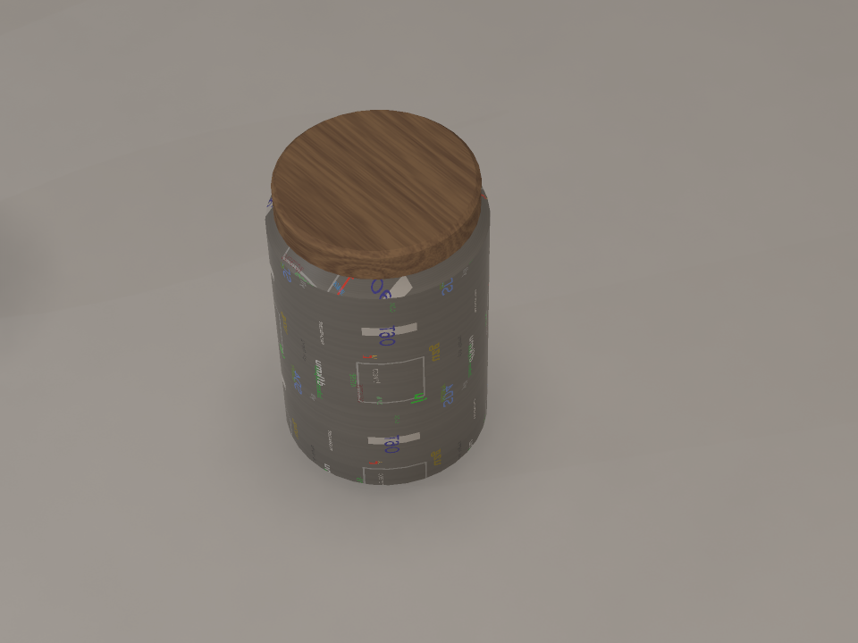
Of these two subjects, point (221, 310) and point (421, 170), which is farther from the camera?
point (221, 310)

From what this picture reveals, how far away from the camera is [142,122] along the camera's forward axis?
0.958 meters

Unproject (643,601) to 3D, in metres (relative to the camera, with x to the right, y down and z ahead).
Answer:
(0.085, 0.110, 0.774)

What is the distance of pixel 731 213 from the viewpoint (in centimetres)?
91.3

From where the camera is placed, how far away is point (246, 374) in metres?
0.852

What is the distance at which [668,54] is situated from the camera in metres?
0.987

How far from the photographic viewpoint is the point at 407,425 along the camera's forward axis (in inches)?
30.59

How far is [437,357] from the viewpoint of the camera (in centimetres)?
75.4

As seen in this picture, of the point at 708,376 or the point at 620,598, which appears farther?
the point at 708,376

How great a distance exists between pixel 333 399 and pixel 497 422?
0.304 feet

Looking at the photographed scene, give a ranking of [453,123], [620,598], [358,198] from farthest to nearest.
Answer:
1. [453,123]
2. [620,598]
3. [358,198]

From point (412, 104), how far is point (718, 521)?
0.280m

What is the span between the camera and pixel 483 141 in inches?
37.27

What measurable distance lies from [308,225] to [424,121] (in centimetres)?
6.9

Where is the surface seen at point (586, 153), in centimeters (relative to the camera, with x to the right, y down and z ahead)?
(7.5, -8.1, 94.0)

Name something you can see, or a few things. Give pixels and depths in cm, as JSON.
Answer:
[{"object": "jar", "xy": [381, 295], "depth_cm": 71.9}]

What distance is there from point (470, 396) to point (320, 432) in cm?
6.2

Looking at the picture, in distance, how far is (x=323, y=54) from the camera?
38.97 inches
